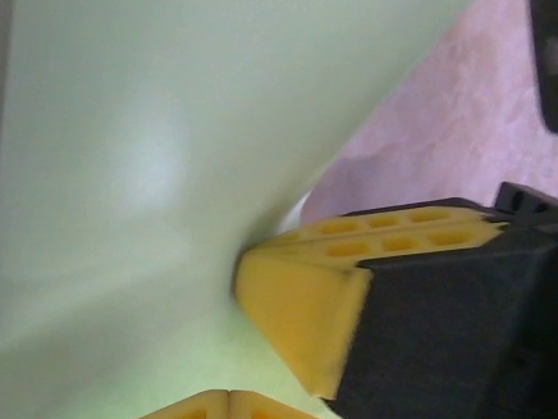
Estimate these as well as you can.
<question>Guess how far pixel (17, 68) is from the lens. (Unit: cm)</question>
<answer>Roughly 7.8 centimeters from the viewpoint.</answer>
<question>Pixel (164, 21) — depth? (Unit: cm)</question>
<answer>Approximately 9.8 centimeters.</answer>
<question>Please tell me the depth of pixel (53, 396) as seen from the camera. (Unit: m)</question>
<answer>0.098 meters or so.</answer>
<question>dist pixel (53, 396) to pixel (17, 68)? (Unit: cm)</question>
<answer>Looks like 6.5 centimeters.</answer>
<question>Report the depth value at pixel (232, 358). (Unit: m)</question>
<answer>The camera is 0.145 meters from pixel (232, 358).</answer>
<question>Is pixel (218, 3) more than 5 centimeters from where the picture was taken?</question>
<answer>yes</answer>
